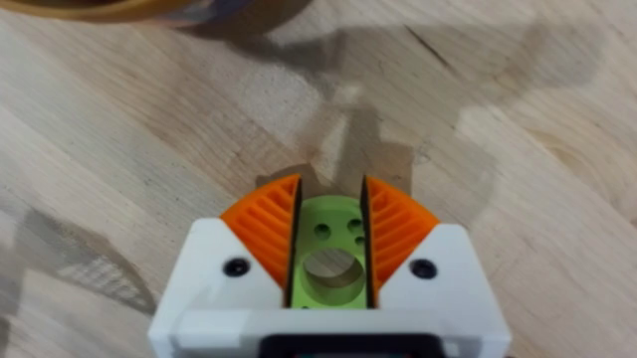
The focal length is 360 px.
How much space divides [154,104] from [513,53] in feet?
0.664

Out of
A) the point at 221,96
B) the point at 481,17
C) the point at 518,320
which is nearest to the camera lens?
the point at 481,17

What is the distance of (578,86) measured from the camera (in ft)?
0.635

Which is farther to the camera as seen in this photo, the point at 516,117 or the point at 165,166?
the point at 165,166

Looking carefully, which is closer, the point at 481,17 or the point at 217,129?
the point at 481,17

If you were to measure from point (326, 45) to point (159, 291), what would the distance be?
0.194 m

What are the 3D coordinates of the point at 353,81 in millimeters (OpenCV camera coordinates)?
(17, -52, 202)

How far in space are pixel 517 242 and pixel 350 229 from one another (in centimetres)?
10.3

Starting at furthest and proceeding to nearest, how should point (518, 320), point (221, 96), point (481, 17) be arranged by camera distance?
1. point (518, 320)
2. point (221, 96)
3. point (481, 17)

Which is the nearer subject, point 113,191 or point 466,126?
point 466,126

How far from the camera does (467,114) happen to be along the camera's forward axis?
20.2 cm

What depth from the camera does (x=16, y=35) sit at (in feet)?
0.693

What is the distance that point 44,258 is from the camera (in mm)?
248

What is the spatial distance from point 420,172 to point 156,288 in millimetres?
190

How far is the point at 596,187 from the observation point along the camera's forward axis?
0.206 m

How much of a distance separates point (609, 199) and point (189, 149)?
24.6 cm

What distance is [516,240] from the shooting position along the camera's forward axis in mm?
217

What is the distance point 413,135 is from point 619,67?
11.0cm

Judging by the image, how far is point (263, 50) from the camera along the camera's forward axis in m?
0.202

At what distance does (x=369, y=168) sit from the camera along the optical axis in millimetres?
213

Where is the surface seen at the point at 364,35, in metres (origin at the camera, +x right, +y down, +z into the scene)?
(0.023, -0.075, 0.196)

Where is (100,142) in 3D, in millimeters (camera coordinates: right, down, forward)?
(-137, -19, 223)

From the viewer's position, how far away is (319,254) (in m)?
0.228
